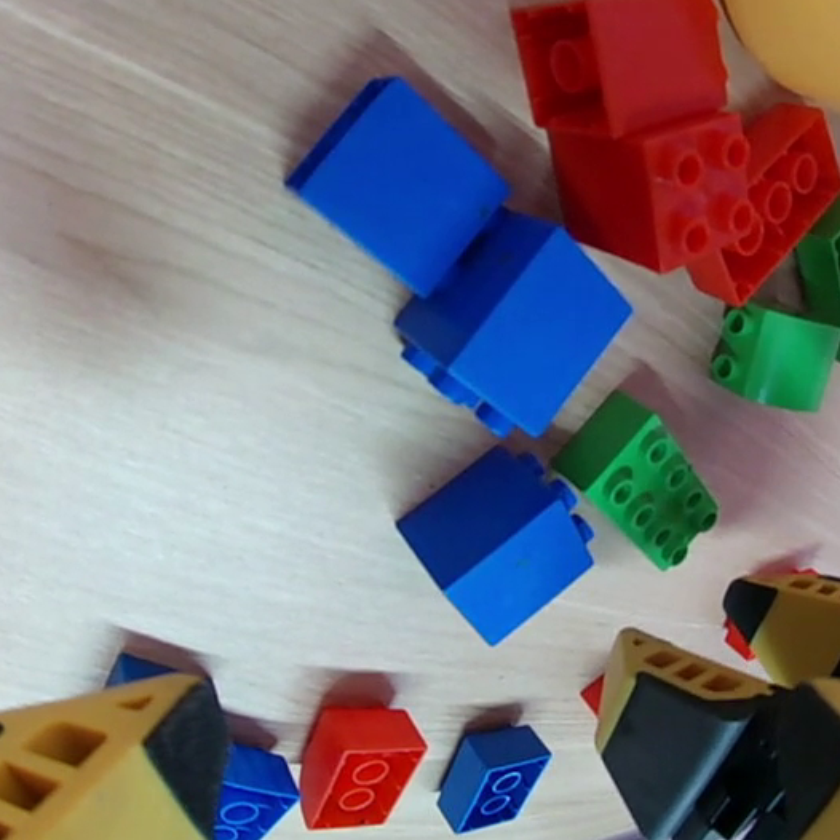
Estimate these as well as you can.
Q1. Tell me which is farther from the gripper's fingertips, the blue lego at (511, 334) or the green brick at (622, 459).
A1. the green brick

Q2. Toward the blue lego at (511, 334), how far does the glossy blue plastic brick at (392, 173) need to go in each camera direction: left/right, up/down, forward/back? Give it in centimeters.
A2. 2.4 cm right, then 3.2 cm down, then 1.2 cm forward

